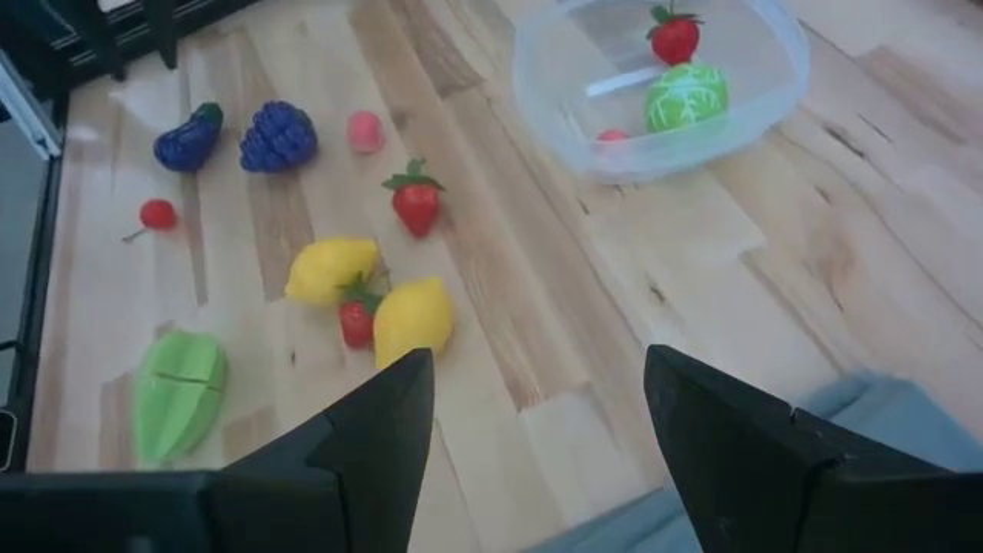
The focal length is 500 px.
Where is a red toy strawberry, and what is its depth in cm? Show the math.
Position in the image: (418, 189)
Edge pixels: (402, 173), (434, 222)
Size in pixels = √((434 − 402)² + (222 − 173)²) = 59 px
Physical size ≈ 3.9 cm
Distance from the camera = focal length × physical size ÷ size in pixels = 500 × 3.9 ÷ 59 = 33.1 cm
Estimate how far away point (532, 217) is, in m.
0.337
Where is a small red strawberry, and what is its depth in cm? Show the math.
Position in the image: (360, 301)
Edge pixels: (352, 348), (365, 278)
Size in pixels = √((365 − 352)² + (348 − 278)²) = 71 px
Physical size ≈ 4.5 cm
Distance from the camera = focal length × physical size ÷ size in pixels = 500 × 4.5 ÷ 71 = 31.7 cm
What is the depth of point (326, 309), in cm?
34.0
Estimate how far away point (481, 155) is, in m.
0.374
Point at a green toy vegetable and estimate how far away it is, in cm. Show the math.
Position in the image: (182, 369)
Edge pixels: (170, 457), (188, 333)
Size in pixels = √((188 − 170)² + (457 − 333)²) = 125 px
Physical size ≈ 7.4 cm
Distance from the camera = focal length × physical size ÷ size in pixels = 500 × 7.4 ÷ 125 = 29.6 cm
